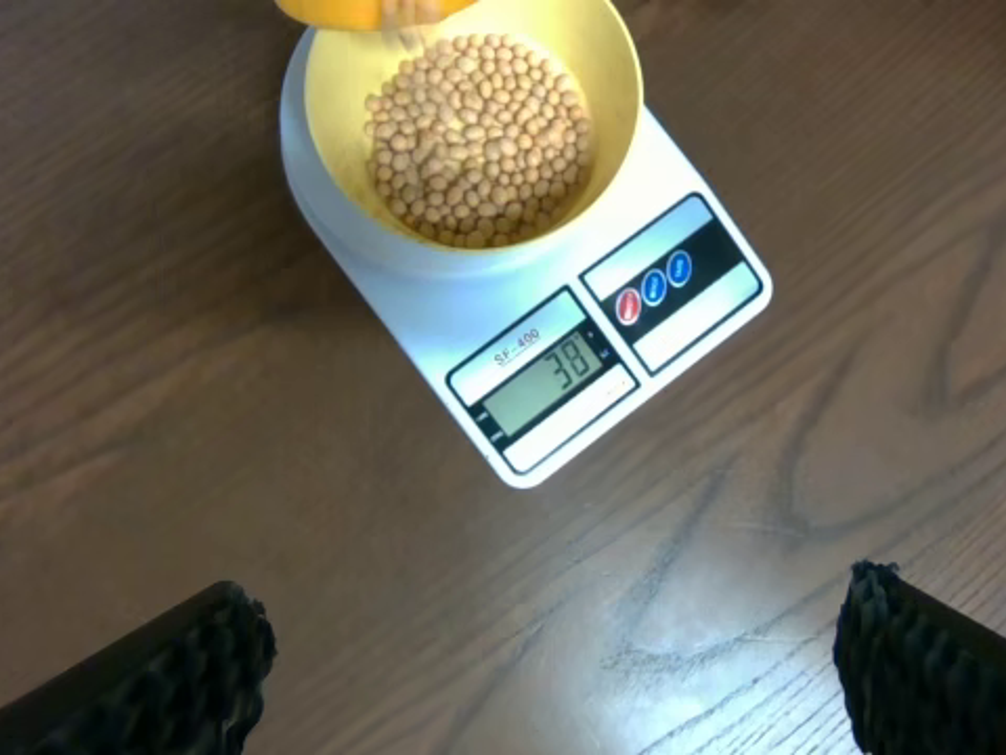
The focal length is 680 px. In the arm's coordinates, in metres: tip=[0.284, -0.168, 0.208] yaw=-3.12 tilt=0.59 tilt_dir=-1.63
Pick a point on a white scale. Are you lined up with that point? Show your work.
White scale: pixel (545, 338)
Going straight down, the gripper lands at: (524, 515)
Gap right in the picture ≈ 0.008 m
Gap up in the picture ≈ 0.076 m
Picture right, in the arm's axes = (cos(yaw), sin(yaw)) = (cos(-3.12), sin(-3.12)) = (-1.000, -0.022)
Picture up, in the arm's axes = (-sin(yaw), cos(yaw)) = (0.022, -1.000)
Move = gap right × picture right + gap up × picture up = 0.008 × (-1.000, -0.022) + 0.076 × (0.022, -1.000) = (-0.006, -0.076) m
New position = tip + move = (0.284, -0.168) + (-0.006, -0.076) = (0.278, -0.244) m
Distance to move = √((-0.006)² + (-0.076)²) = 0.076 m
Lined up (within 0.02 m)? 0.076 ≥ 0.02, so no
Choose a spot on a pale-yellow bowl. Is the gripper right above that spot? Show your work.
Pale-yellow bowl: pixel (575, 30)
Going straight down, the gripper lands at: (524, 515)
Gap right in the picture ≈ 0.015 m
Gap up in the picture ≈ 0.191 m
Picture right, in the arm's axes = (cos(yaw), sin(yaw)) = (cos(-3.12), sin(-3.12)) = (-1.000, -0.022)
Picture up, in the arm's axes = (-sin(yaw), cos(yaw)) = (0.022, -1.000)
Move = gap right × picture right + gap up × picture up = 0.015 × (-1.000, -0.022) + 0.191 × (0.022, -1.000) = (-0.011, -0.191) m
New position = tip + move = (0.284, -0.168) + (-0.011, -0.191) = (0.273, -0.359) m
Distance to move = √((-0.011)² + (-0.191)²) = 0.191 m
Lined up (within 0.02 m)? 0.191 ≥ 0.02, so no
